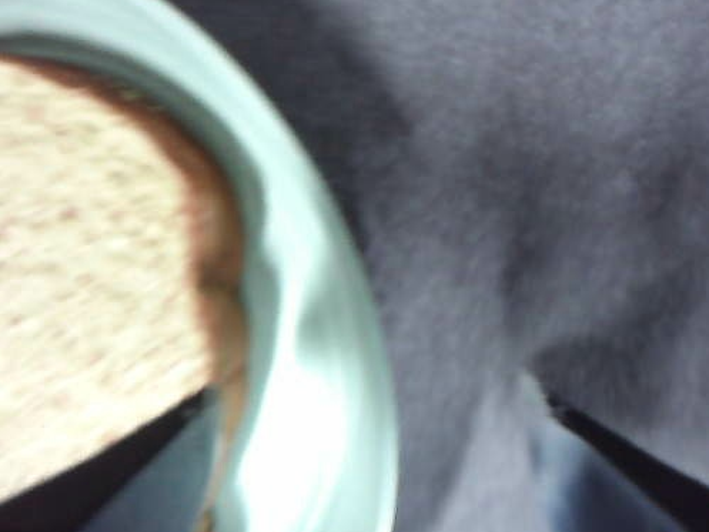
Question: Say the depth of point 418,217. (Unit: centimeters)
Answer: It's about 13.7cm away.

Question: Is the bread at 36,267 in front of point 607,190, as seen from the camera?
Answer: No.

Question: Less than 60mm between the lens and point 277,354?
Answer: No.

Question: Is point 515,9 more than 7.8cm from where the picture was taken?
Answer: Yes.

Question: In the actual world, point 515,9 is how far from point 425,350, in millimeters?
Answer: approx 71mm

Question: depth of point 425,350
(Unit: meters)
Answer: I'd estimate 0.142m.

